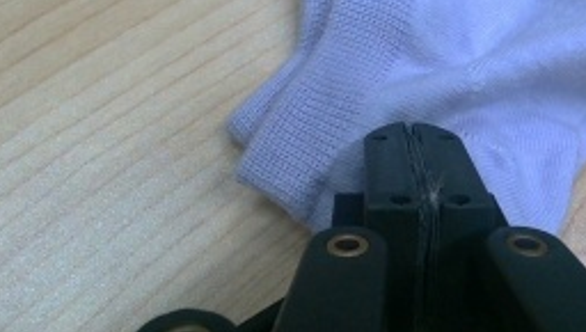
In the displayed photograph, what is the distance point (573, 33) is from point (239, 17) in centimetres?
8.1

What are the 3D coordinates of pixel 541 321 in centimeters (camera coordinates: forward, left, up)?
(5.3, -2.8, -1.8)

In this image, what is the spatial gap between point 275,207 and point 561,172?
61 millimetres

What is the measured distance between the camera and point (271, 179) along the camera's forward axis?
97mm

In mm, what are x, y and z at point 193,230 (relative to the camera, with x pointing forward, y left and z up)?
(110, 21, -14)

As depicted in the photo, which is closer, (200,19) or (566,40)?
(566,40)

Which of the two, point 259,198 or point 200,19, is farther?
point 200,19

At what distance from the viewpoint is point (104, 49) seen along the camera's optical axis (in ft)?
0.415

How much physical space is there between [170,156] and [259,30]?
0.039 metres

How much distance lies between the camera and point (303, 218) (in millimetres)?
97

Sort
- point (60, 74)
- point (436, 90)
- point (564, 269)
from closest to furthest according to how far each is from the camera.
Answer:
point (564, 269) < point (436, 90) < point (60, 74)

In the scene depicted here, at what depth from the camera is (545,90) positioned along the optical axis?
0.104 meters

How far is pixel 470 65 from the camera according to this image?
10.3 cm

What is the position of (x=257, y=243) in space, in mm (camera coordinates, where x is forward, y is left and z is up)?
(109, 7, -17)

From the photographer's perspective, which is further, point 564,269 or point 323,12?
point 323,12

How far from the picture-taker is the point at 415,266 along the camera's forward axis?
0.074 metres

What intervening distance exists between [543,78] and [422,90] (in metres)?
0.029

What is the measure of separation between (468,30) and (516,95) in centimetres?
2.0

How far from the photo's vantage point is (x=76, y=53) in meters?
0.126

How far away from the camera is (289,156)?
3.77 inches

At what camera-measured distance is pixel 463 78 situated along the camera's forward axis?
0.100 m

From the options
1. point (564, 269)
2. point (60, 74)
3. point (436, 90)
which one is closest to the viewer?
point (564, 269)

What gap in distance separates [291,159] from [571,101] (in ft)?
0.216
